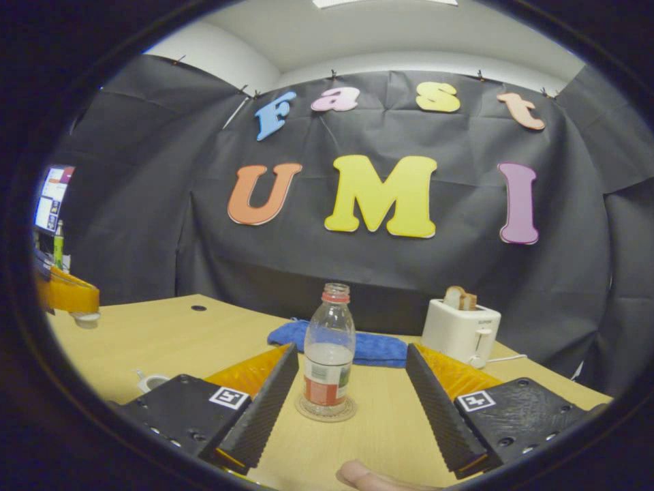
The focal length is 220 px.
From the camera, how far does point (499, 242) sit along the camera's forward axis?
483 millimetres

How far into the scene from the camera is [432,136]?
2.040ft

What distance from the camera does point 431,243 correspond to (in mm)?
579

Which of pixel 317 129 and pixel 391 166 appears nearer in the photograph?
pixel 391 166

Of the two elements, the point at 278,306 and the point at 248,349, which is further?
the point at 278,306

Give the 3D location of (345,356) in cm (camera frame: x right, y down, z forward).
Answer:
(1.7, 14.2, 21.6)

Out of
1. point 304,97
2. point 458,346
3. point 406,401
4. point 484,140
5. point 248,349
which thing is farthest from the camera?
point 304,97

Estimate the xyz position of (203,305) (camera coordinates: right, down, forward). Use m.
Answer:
(-0.477, 0.249, 0.699)

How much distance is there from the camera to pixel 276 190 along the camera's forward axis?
0.819 metres

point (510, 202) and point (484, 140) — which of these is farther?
point (484, 140)

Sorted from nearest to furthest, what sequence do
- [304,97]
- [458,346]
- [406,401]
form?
[406,401], [458,346], [304,97]

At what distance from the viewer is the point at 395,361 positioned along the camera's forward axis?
396 mm

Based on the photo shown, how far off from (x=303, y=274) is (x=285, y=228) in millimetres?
200

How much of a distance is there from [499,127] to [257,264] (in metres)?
1.093

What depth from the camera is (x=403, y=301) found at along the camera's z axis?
599mm

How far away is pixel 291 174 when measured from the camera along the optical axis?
81.7 cm

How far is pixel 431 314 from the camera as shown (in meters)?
0.496

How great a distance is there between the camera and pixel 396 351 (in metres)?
0.432

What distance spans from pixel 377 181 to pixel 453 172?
10.00 inches

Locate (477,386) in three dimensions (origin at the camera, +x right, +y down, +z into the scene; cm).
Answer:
(7.0, 7.9, 6.5)

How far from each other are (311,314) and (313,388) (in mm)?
492

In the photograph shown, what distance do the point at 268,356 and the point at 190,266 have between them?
104.7 centimetres

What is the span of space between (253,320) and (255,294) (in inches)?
5.78
